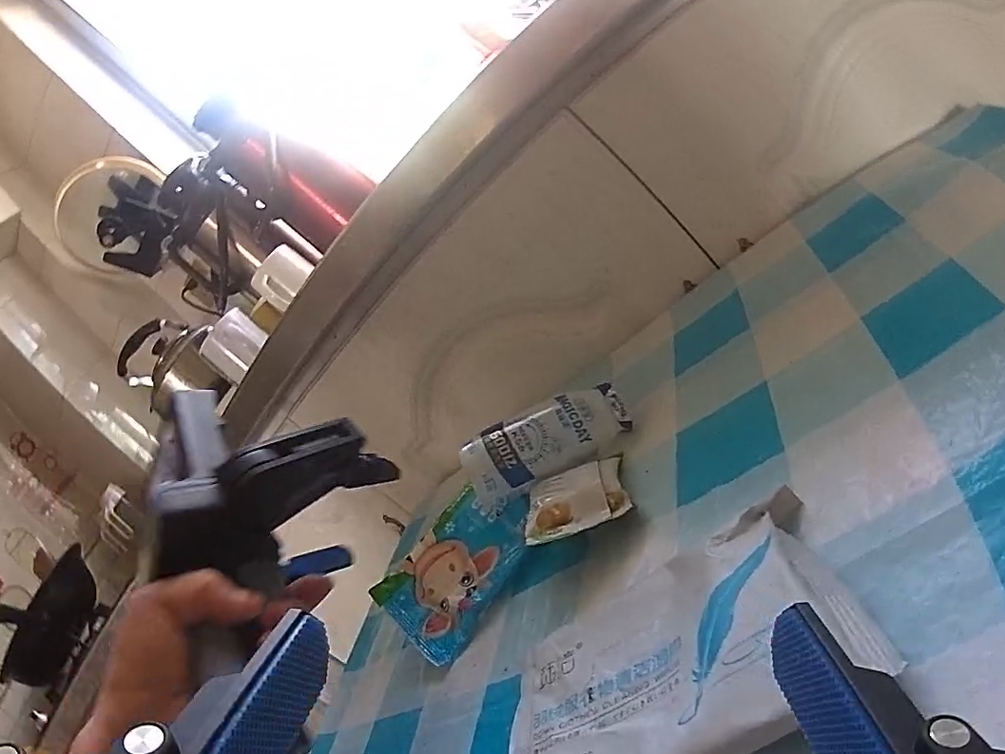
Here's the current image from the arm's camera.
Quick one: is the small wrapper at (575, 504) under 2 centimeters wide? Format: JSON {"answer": false}
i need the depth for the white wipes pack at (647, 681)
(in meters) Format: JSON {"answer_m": 0.181}
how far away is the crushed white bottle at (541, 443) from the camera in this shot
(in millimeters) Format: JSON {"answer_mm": 311}
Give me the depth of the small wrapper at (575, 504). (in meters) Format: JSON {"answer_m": 0.283}
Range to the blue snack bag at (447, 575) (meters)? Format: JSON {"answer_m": 0.334}
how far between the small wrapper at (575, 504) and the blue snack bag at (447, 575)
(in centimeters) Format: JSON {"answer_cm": 10.0}
